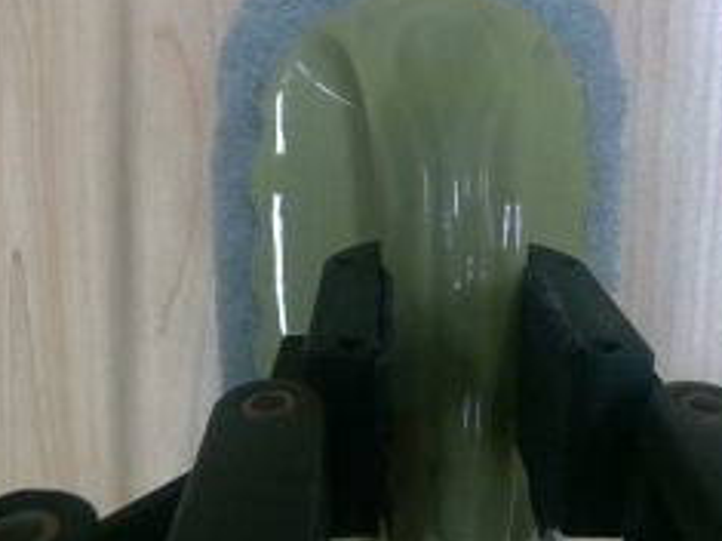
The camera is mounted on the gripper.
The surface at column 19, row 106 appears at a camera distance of twenty-three centimetres.
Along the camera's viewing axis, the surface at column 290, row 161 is eleven centimetres out.
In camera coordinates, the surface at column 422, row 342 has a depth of nine centimetres.
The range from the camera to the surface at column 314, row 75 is eleven centimetres.
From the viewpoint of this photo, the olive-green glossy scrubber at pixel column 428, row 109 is ten centimetres away.
